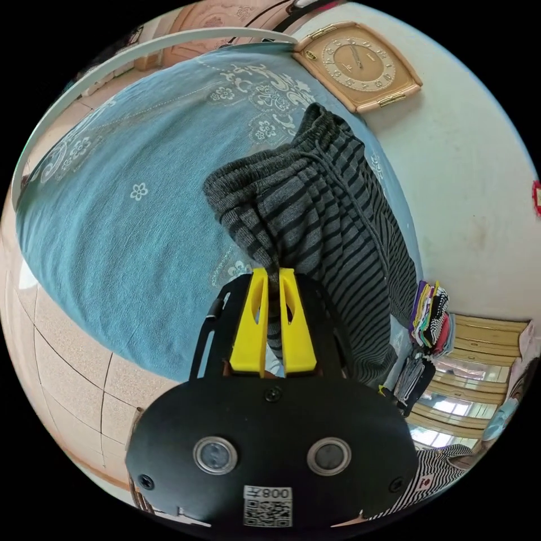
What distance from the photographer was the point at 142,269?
0.171m

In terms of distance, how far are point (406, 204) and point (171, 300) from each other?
120.3 cm

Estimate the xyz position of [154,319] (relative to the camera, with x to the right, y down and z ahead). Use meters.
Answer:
(-0.164, 0.063, 0.180)

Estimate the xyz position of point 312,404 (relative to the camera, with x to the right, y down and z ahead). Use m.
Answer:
(0.014, 0.046, 0.043)

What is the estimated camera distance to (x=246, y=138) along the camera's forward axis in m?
0.230

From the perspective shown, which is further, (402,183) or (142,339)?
(402,183)

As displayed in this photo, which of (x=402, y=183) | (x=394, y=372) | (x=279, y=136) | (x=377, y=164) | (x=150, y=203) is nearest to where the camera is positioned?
(x=150, y=203)

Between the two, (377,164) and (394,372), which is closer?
(377,164)

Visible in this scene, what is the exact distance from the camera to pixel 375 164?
1.598ft

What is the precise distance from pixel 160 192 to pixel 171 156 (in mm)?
63

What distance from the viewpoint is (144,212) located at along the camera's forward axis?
16.5 cm

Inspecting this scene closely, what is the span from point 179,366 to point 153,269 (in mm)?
153

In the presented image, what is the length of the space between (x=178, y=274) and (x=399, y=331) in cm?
116.2

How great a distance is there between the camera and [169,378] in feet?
0.652

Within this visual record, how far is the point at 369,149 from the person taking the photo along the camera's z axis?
0.469 metres

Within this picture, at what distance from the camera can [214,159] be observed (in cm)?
20.7

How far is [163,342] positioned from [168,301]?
0.064m

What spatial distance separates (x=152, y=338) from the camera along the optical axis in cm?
17.8

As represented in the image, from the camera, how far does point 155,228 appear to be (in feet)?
0.579

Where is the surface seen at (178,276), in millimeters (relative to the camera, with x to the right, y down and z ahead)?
(-130, 2, 198)

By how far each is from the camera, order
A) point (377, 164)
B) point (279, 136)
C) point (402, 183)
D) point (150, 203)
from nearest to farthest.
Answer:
point (150, 203), point (279, 136), point (377, 164), point (402, 183)

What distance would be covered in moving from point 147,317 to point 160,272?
0.067 m

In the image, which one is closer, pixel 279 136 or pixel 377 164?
pixel 279 136
